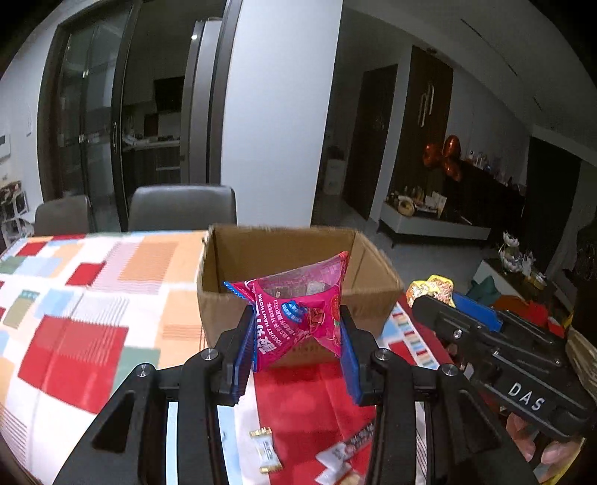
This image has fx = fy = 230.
[INFO] measured depth of the yellow packet at pixel (433,289): 14 centimeters
[INFO] larger camera distance the pink hawthorn snack bag at pixel (298,306) or the open cardboard box at pixel (238,257): The open cardboard box
[INFO] true distance pixel (221,281) to the yellow packet at pixel (433,289): 32 centimeters
[INFO] nearer item, pixel (461,306) vs pixel (288,71): Pixel (461,306)
[INFO] more distant: pixel (130,175) or pixel (221,118): Pixel (130,175)
[INFO] camera range to pixel (229,299): 21 centimeters
[INFO] 3D distance between the open cardboard box at pixel (238,257) and the pink hawthorn snack bag at pixel (298,306): 27 centimeters
[INFO] distance between pixel (221,118) and pixel (130,175): 260 centimeters
